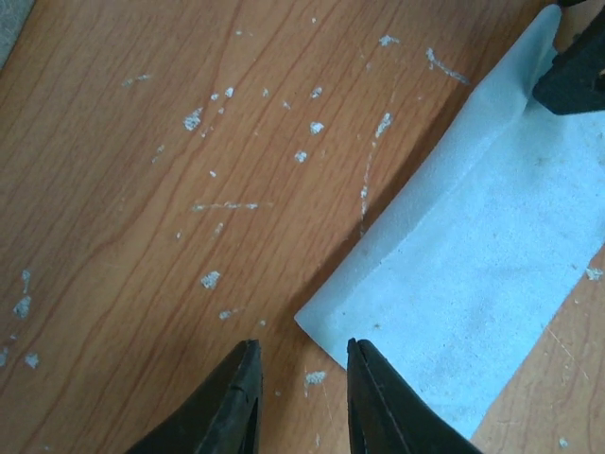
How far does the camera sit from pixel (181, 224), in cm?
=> 12.3
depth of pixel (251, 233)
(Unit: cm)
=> 12.4
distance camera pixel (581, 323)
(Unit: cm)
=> 12.6
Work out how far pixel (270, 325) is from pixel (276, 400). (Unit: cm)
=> 2.3
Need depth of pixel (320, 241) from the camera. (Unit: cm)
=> 12.5
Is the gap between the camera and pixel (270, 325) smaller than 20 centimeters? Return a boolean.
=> true
